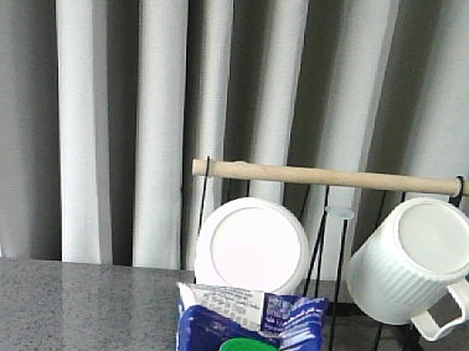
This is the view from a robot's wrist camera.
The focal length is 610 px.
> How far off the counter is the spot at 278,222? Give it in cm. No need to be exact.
15 centimetres
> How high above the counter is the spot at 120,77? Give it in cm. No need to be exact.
21 centimetres
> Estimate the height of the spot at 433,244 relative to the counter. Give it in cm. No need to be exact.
14 centimetres
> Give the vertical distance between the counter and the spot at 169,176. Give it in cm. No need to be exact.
12 centimetres
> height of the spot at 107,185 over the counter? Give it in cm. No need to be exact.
9 centimetres
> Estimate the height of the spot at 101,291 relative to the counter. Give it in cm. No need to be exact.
0 centimetres
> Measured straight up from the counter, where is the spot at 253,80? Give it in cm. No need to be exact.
22 centimetres
